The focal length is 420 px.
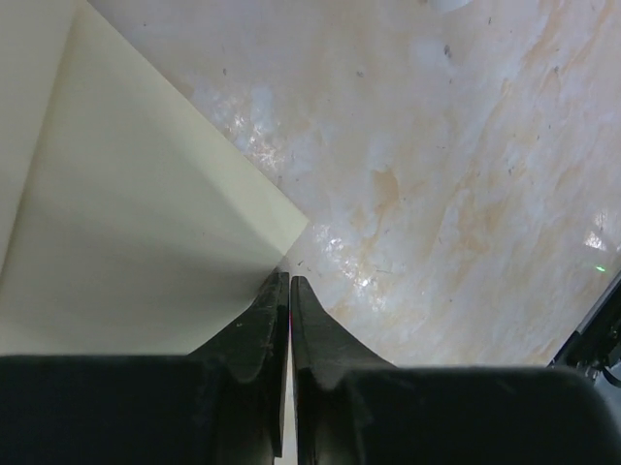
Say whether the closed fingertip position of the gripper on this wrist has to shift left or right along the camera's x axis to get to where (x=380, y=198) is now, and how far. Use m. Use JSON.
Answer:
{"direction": "right", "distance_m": 0.036}

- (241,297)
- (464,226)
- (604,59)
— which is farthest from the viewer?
(604,59)

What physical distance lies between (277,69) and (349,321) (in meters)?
0.11

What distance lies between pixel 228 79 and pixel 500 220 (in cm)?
17.2

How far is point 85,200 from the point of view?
104 mm

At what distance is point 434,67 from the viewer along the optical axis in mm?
161

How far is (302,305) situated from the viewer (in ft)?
0.36

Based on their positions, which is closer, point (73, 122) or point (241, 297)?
point (73, 122)

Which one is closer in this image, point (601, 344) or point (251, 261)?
point (251, 261)

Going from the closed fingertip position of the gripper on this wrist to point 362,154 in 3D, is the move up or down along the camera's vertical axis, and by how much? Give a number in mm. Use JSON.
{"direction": "up", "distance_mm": 48}

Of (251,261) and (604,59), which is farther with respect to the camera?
(604,59)

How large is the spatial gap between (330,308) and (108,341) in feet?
0.28

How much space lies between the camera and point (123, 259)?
11.5 centimetres

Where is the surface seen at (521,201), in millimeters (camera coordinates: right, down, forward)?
(115, -17, 235)

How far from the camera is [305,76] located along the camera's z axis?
12.9cm

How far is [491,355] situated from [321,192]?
20.2 cm

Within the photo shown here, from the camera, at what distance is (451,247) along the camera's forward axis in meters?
0.21

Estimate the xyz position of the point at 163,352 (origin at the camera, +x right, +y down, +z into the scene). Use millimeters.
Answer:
(-48, 39, 133)

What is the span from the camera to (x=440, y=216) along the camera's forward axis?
19.6 cm

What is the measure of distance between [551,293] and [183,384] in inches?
13.06

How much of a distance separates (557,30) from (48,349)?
0.24 meters

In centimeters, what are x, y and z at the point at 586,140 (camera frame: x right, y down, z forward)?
(16.3, -5.4, 25.6)

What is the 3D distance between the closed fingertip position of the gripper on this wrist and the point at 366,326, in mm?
60

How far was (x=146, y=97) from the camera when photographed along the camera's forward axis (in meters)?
0.10

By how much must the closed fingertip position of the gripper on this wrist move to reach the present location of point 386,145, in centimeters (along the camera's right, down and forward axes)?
(3.7, -5.2, 1.1)

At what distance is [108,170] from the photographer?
0.10m

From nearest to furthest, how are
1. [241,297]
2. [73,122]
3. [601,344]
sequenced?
[73,122], [241,297], [601,344]
